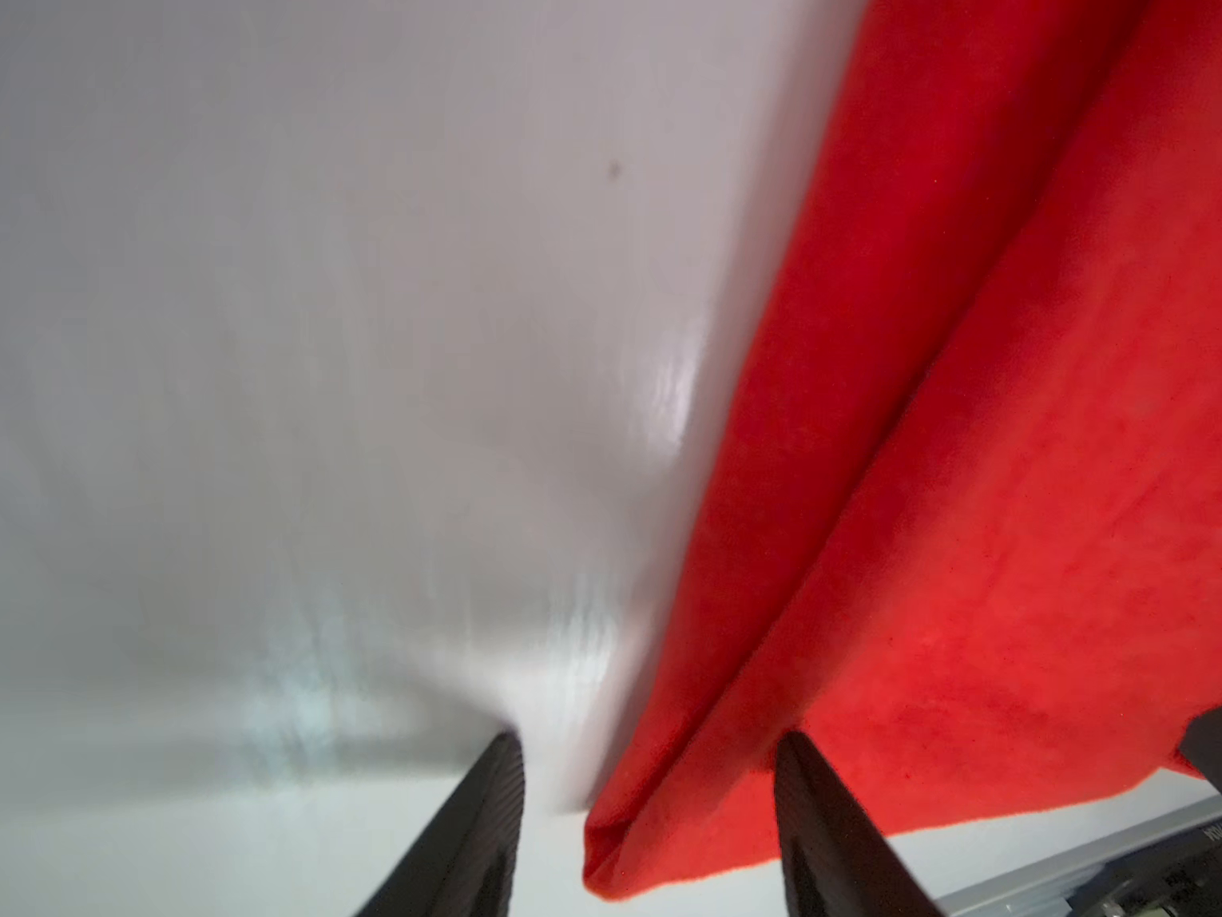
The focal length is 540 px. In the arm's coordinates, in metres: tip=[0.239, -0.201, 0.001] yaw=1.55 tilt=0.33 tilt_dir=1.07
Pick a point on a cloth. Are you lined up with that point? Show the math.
Cloth: at (1041, 533)
Going straight down, the gripper lands at: (628, 763)
Offset right in the picture ≈ 0.068 m
Offset up in the picture ≈ 0.037 m
Picture right, in the arm's axes = (cos(yaw), sin(yaw)) = (cos(1.55), sin(1.55)) = (0.021, 1.000)
Picture up, in the arm's axes = (-sin(yaw), cos(yaw)) = (-1.000, 0.021)
Move = offset right · picture right + offset up · picture up = 0.068 · (0.021, 1.000) + 0.037 · (-1.000, 0.021) = (-0.036, 0.069) m
Goal = tip + move = (0.239, -0.201) + (-0.036, 0.069) = (0.203, -0.132) m
Distance to move = √((-0.036)² + 0.069²) = 0.078 m
Lined up (within 0.02 m)? 0.078 ≥ 0.02, so no
